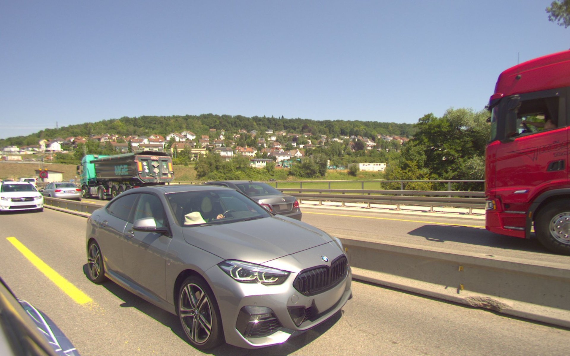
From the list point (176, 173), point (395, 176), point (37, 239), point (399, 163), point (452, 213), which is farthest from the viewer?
point (399, 163)

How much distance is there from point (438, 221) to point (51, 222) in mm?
13865

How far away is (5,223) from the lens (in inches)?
433

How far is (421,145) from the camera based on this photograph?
4572cm

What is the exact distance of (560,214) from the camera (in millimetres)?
5535

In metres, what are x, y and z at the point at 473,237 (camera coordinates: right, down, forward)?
(4.69, 1.43, 7.21)

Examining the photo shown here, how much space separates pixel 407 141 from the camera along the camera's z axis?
167 ft

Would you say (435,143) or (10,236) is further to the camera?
(435,143)

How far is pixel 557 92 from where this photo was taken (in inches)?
222

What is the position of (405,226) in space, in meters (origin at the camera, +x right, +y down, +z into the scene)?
(3.81, 1.47, 9.06)

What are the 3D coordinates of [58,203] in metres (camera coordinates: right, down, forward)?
(-11.43, 1.32, 15.26)

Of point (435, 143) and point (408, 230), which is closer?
point (408, 230)

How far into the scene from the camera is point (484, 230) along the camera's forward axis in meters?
8.20

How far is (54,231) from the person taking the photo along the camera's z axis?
29.4 feet

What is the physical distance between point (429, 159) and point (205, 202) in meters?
50.1

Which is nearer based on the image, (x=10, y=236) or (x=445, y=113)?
(x=10, y=236)

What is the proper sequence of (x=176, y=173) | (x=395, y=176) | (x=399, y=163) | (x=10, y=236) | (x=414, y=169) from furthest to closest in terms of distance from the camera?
1. (x=399, y=163)
2. (x=395, y=176)
3. (x=414, y=169)
4. (x=176, y=173)
5. (x=10, y=236)

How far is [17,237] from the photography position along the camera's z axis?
8.13 m

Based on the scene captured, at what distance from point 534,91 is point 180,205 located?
285 inches

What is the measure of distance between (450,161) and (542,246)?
4681cm

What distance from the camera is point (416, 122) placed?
167 ft

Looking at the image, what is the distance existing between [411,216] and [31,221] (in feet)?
48.1

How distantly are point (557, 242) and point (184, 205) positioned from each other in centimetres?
784
